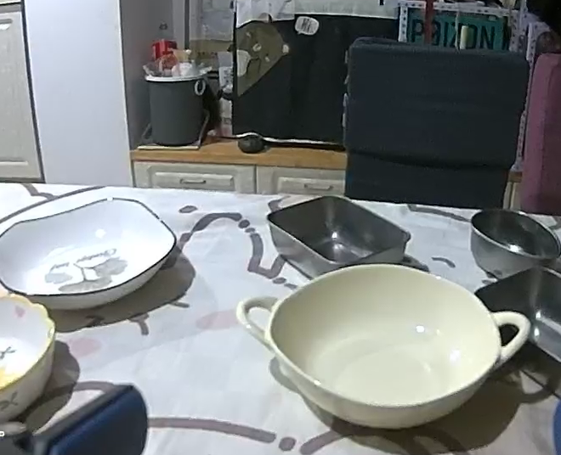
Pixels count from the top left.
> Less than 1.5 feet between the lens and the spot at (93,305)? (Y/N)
N
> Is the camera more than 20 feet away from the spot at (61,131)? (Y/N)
N
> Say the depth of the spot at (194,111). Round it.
The camera is 8 feet from the spot at (194,111).
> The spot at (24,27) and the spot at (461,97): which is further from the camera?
The spot at (24,27) is further.
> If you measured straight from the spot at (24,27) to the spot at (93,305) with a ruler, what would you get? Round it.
Roughly 7 feet.
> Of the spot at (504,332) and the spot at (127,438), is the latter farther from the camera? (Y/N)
N
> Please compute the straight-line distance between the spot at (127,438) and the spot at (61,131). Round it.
That's roughly 8 feet.
